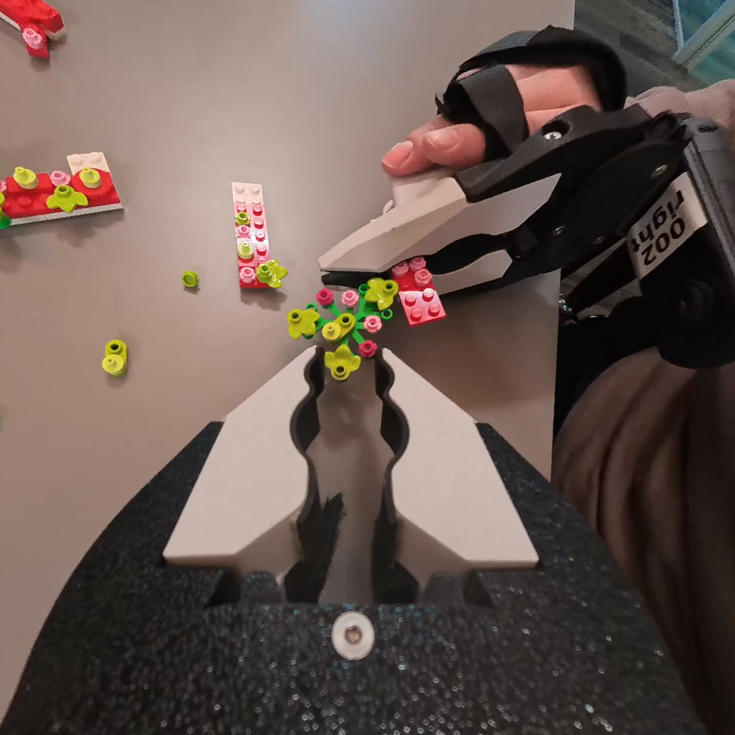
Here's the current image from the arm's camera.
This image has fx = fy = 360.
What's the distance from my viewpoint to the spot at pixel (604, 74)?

around 6.5 in

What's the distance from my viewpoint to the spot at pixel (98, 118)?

around 7.4 in

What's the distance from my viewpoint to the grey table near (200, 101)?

around 8.3 in

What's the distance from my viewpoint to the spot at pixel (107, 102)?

around 7.5 in

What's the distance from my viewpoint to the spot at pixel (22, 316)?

around 5.7 in

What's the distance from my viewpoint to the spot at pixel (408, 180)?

around 6.5 in

